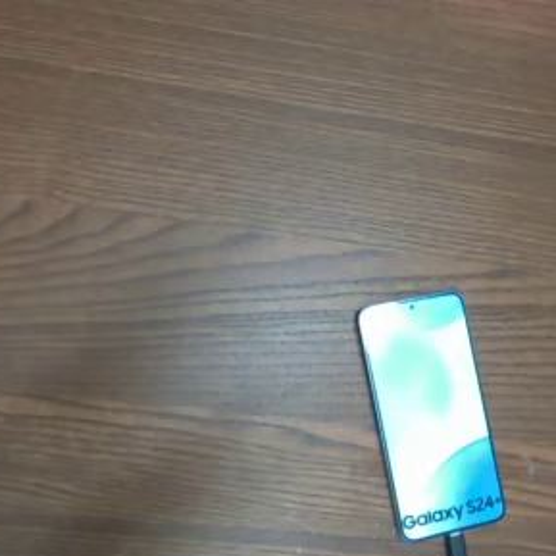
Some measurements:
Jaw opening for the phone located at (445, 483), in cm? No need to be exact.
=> 8
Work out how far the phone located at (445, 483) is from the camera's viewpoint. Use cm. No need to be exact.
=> 42
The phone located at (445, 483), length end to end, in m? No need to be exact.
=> 0.16
